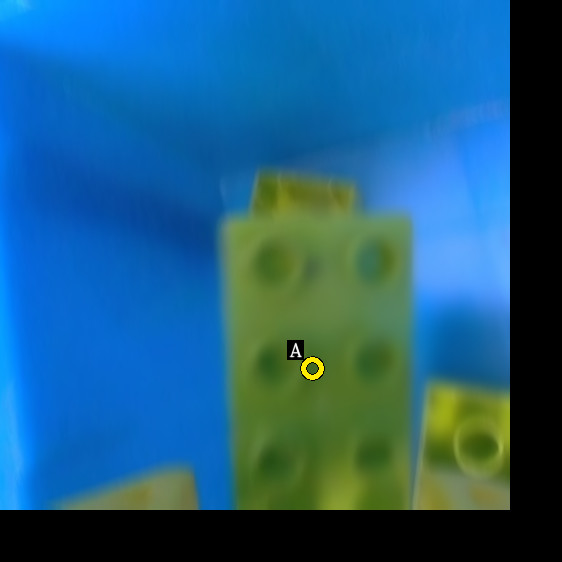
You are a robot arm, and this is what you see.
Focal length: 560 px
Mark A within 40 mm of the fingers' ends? Yes
